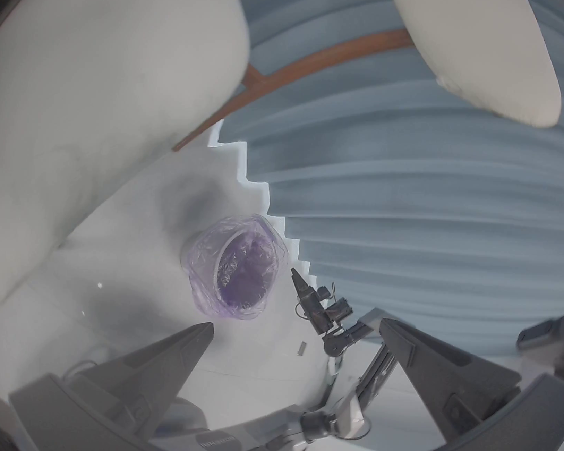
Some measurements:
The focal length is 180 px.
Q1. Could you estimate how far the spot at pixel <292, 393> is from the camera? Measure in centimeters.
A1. Approximately 113.1 cm

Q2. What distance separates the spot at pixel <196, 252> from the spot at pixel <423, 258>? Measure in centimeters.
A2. Approximately 87.6 cm

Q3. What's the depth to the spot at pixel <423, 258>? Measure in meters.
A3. Approximately 0.663 m

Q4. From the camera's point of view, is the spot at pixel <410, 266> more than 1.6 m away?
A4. No

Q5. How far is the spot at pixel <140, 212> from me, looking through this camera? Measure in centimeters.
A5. Approximately 43.2 cm

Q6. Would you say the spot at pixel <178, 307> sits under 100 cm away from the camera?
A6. Yes

